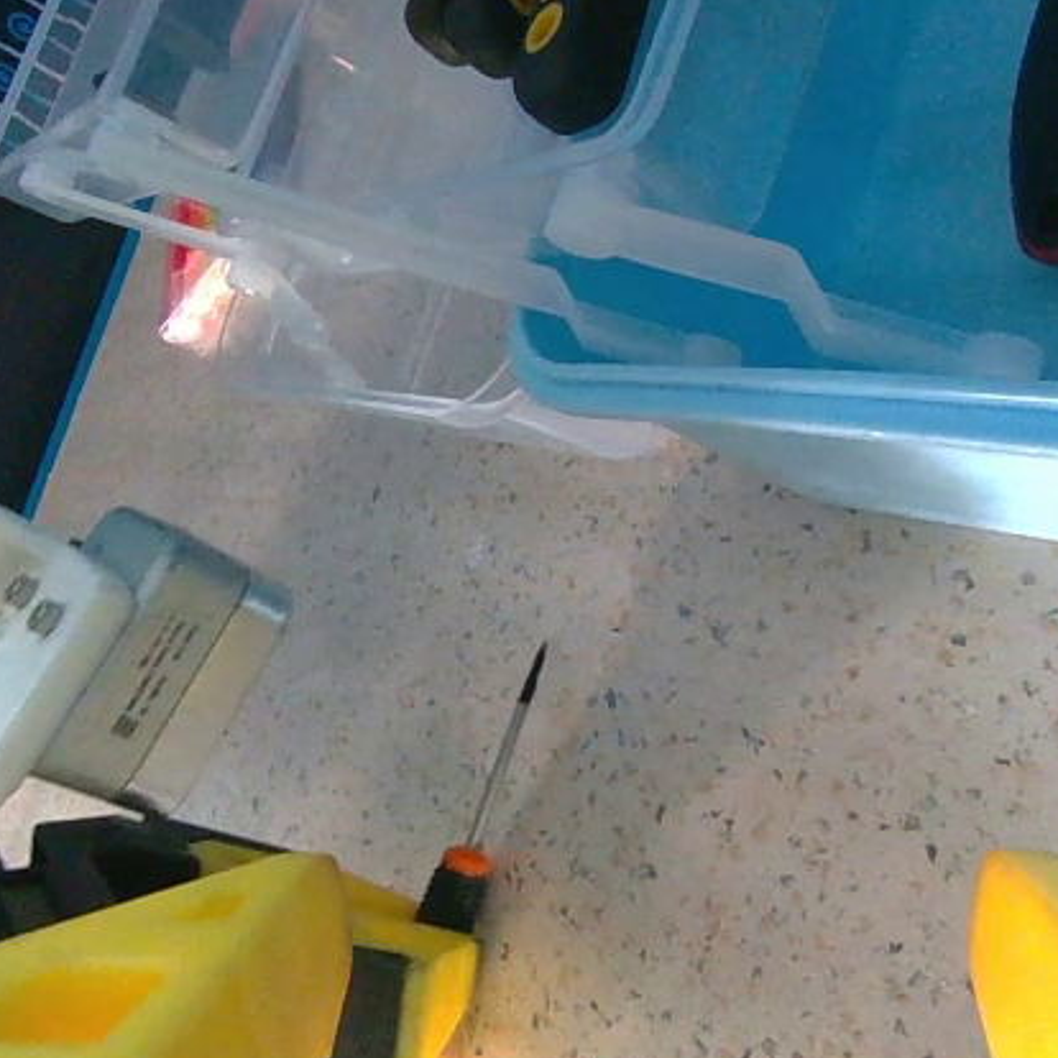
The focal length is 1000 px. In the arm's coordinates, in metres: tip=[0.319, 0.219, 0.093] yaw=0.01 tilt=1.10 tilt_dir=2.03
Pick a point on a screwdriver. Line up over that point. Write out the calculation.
Screwdriver: at (458, 888)
Spot straight below the gripper: (1023, 952)
Gap right in the picture ≈ -0.123 m
Gap up in the picture ≈ 0.019 m
Picture right, in the arm's axes = (cos(yaw), sin(yaw)) = (cos(0.01), sin(0.01)) = (1.000, 0.010)
Picture up, in the arm's axes = (-sin(yaw), cos(yaw)) = (-0.010, 1.000)
Move = gap right · picture right + gap up · picture up = -0.123 · (1.000, 0.010) + 0.019 · (-0.010, 1.000) = (-0.123, 0.018) m
New position = tip + move = (0.319, 0.219) + (-0.123, 0.018) = (0.196, 0.237) m
Length of the move = √((-0.123)² + 0.018²) = 0.124 m
Lined up before the move (within 0.02 m)? 0.124 ≥ 0.02, so no
